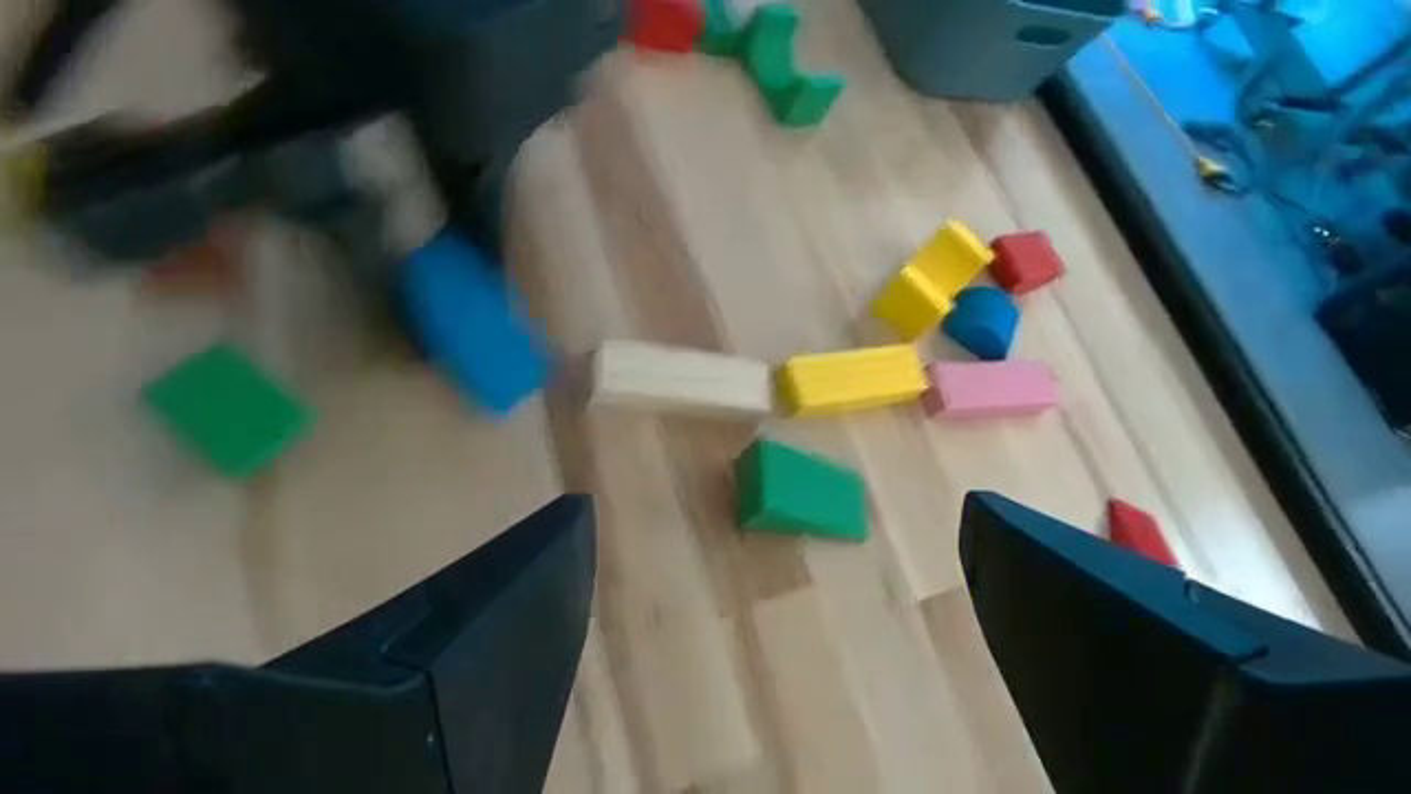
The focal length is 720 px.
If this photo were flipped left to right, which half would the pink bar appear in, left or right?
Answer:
left
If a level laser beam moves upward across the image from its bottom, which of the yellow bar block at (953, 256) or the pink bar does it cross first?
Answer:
the pink bar
